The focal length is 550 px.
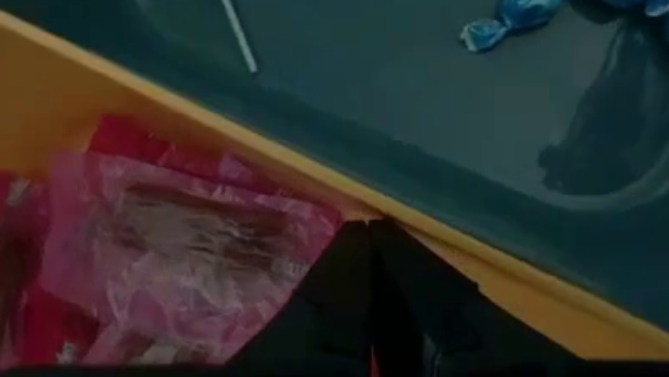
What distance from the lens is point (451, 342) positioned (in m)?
0.063

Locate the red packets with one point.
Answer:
(163, 249)

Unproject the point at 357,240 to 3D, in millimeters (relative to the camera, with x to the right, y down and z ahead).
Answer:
(4, 9, 95)

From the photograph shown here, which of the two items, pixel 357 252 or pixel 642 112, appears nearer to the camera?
pixel 357 252

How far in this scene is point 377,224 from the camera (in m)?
0.104

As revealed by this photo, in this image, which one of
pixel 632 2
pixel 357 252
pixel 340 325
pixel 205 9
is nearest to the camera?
pixel 340 325

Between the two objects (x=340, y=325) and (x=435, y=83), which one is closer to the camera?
(x=340, y=325)

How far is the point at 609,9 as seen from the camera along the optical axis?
20.7 centimetres

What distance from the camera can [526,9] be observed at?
0.669 ft

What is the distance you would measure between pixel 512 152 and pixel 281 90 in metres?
0.096

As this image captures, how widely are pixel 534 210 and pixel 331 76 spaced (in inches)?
3.72

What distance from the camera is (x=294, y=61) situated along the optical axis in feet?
0.740

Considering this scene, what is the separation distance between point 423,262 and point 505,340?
2.4 centimetres

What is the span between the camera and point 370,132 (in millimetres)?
220

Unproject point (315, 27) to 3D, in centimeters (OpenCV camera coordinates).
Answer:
(-0.8, -6.7, 22.4)

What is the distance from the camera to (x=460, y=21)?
0.706 ft

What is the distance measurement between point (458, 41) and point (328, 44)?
52 mm

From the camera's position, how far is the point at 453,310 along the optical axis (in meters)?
0.070
